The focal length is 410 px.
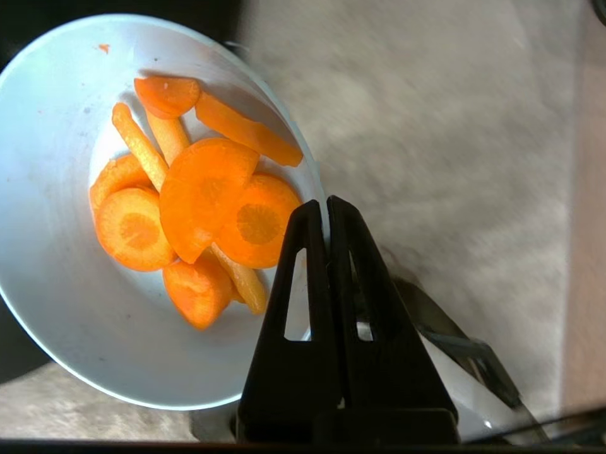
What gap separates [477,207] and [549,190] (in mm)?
129

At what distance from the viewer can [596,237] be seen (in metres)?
0.793

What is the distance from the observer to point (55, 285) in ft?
0.515

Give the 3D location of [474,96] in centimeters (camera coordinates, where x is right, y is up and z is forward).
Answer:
(28.7, 21.9, 68.8)

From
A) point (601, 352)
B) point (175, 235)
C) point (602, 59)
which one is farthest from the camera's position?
point (601, 352)

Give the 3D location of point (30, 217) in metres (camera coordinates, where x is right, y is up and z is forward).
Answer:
(-0.104, 0.003, 0.151)

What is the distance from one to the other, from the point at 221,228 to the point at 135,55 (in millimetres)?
65

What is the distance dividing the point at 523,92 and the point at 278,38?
0.417 metres

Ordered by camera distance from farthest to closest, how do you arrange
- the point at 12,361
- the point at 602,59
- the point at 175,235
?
1. the point at 602,59
2. the point at 12,361
3. the point at 175,235

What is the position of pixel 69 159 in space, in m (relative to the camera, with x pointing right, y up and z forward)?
(-0.093, 0.027, 0.157)

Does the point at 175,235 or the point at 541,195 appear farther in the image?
the point at 541,195

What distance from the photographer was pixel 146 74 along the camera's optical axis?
14.3 centimetres

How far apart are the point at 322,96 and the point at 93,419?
98.9cm

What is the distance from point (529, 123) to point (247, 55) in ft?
1.619

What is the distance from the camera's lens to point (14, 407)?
102.8cm

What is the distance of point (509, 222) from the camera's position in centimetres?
78.0

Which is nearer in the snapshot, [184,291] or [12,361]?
[184,291]

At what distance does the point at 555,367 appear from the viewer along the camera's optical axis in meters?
0.928

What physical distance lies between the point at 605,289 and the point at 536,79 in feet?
1.546

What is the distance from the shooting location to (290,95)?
69.3cm

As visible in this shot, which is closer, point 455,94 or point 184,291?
point 184,291

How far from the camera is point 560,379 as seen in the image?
94.0 centimetres

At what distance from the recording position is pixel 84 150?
6.30 inches
